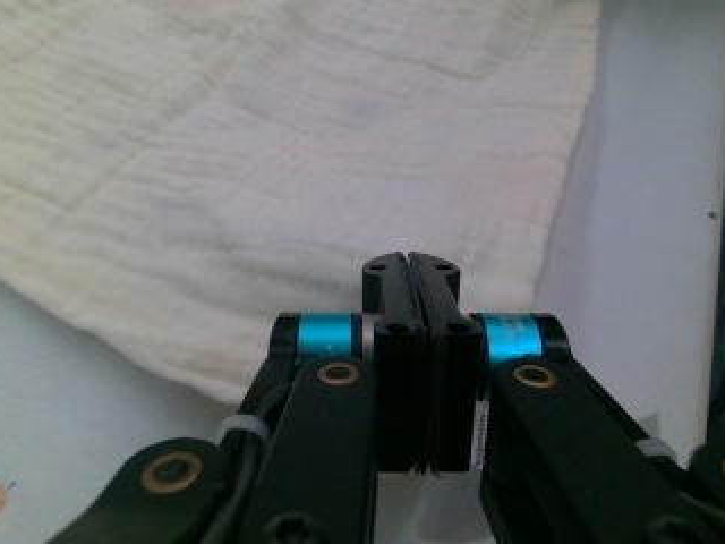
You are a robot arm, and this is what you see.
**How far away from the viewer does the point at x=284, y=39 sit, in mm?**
209 mm

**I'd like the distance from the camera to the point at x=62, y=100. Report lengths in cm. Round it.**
18 cm

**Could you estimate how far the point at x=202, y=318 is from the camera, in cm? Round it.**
13 cm

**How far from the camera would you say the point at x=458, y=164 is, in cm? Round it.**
17 cm

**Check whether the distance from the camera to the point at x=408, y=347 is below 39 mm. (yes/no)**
no

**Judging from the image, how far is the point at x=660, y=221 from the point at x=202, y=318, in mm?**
150 mm

